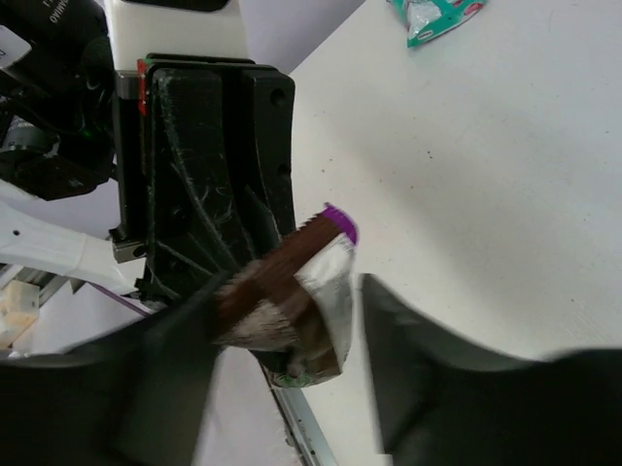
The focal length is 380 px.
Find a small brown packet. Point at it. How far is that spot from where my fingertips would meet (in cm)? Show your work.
Where the fingertips would meet: at (295, 281), depth ≈ 14.9 cm
Small brown packet: at (288, 303), depth ≈ 12.2 cm
Forward = object depth - fingertip depth = 12.2 - 14.9 = -2.7 cm
Right of the fingertips ≈ -0.1 cm
Down from the fingertips ≈ 0.4 cm
Distance = √(forward² + right² + down²) = √((-2.7)² + (-0.1)² + 0.4²) = 2.7 cm
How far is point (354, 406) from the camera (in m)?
0.477
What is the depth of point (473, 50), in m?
0.568
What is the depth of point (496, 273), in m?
0.448
